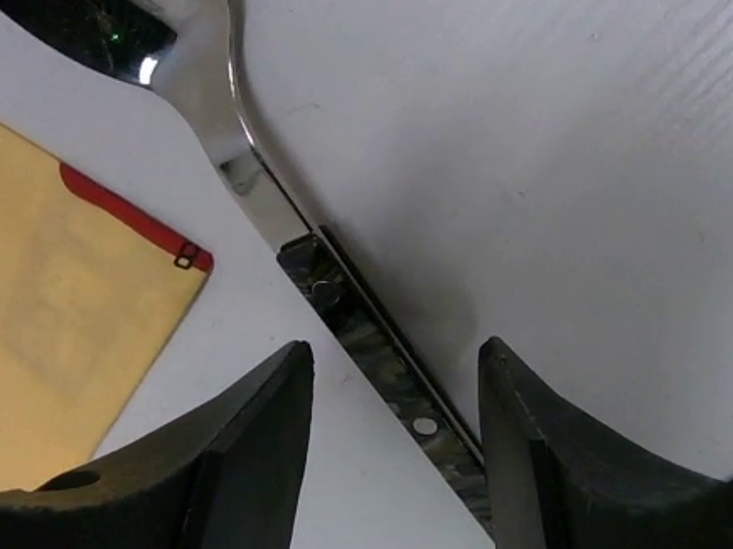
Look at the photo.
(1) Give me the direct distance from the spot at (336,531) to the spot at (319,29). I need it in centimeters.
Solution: roughly 15.6 centimeters
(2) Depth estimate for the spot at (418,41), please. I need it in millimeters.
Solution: roughly 125 millimeters
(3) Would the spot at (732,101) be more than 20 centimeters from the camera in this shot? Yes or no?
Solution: no
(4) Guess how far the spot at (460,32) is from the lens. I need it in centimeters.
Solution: roughly 12.3 centimeters
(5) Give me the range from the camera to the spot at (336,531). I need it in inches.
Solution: roughly 8.5 inches
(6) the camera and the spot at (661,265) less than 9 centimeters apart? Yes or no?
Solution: no
